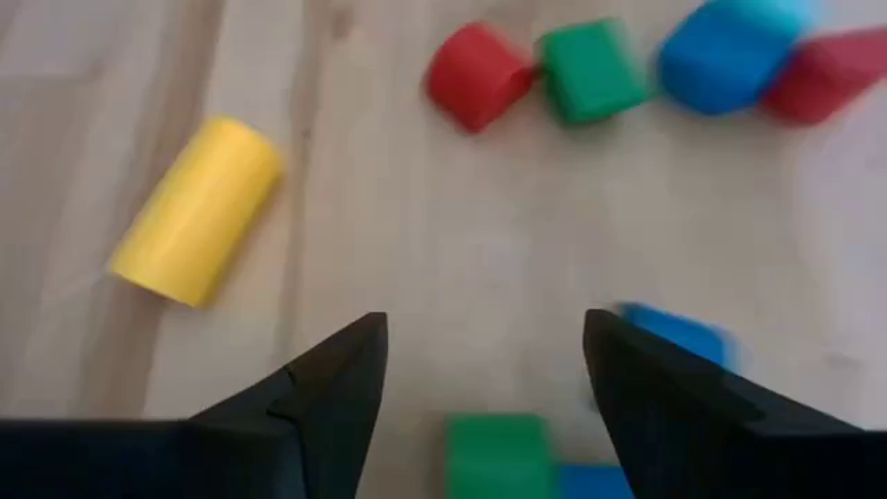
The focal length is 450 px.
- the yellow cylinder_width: 3 cm
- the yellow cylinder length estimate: 6 cm
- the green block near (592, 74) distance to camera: 17 cm
